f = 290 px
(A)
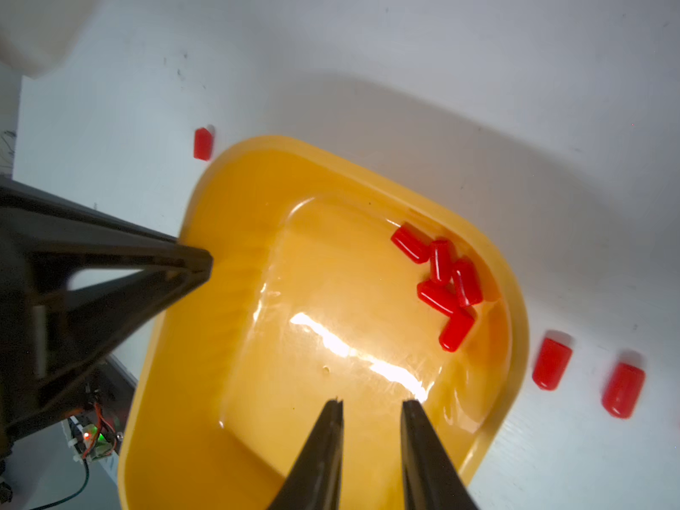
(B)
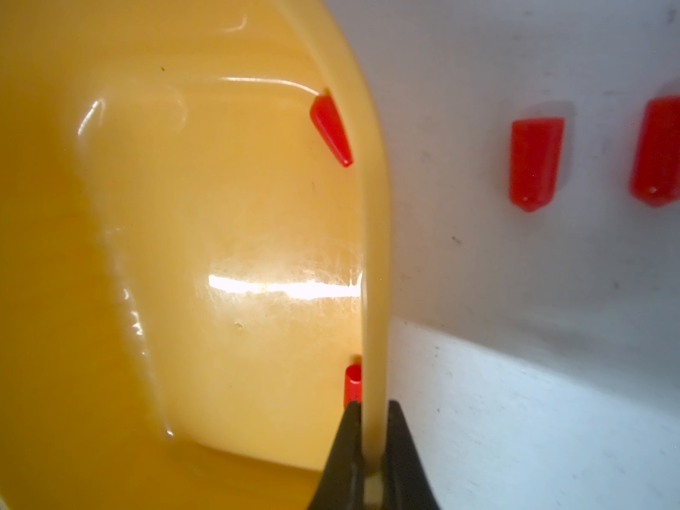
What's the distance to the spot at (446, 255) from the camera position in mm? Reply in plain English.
In this image, the depth of the spot at (446, 255) is roughly 104 mm.
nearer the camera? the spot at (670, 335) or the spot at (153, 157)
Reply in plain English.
The spot at (670, 335) and the spot at (153, 157) differ in depth, and the closer of them is the spot at (670, 335).
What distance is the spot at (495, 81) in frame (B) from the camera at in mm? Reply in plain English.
The spot at (495, 81) in frame (B) appears at a camera distance of 81 mm.
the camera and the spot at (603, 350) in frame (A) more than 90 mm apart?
Yes
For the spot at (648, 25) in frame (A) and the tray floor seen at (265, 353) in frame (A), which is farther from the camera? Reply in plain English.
Between the spot at (648, 25) in frame (A) and the tray floor seen at (265, 353) in frame (A), the more distant from the lens is the tray floor seen at (265, 353) in frame (A).
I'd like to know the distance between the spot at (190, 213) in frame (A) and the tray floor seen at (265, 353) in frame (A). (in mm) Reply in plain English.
Between the spot at (190, 213) in frame (A) and the tray floor seen at (265, 353) in frame (A), the distance is 115 mm.
